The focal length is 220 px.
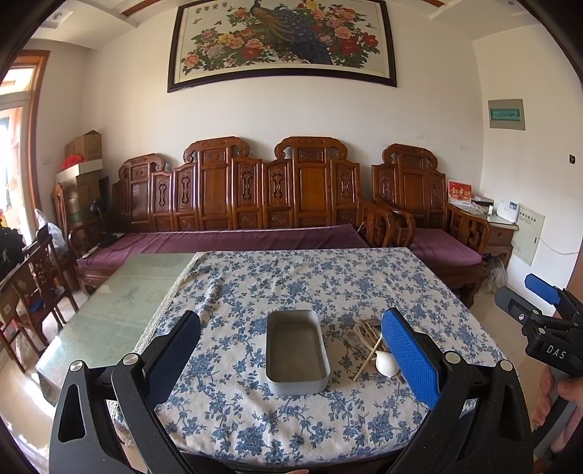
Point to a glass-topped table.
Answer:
(120,302)

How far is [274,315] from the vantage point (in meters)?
0.537

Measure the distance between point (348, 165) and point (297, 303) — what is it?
121.6 cm

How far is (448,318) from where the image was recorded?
1.743 feet

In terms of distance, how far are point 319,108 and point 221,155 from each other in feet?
2.615

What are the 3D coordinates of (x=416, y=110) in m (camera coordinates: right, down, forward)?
(1.019, -1.124, 1.362)

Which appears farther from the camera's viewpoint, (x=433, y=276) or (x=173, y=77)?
(x=173, y=77)

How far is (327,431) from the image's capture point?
0.970 ft

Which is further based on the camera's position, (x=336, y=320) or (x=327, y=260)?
(x=327, y=260)

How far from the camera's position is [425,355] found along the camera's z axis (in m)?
0.071

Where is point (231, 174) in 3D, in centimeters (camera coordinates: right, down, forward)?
(-42.8, -53.5, 151.8)

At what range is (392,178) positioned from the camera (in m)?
1.529

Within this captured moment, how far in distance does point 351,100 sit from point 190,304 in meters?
1.663

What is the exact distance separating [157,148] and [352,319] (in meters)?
1.845

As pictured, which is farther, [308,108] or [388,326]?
[308,108]

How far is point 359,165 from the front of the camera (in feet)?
4.961

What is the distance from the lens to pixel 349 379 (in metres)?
0.401

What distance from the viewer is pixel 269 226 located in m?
1.588

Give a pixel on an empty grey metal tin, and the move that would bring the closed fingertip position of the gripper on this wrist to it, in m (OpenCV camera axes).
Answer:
[297,352], offset (0.015, 0.205, 0.348)

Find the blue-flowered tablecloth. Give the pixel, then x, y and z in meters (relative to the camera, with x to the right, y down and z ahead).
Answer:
(292, 284), at (0.003, 0.120, 0.739)
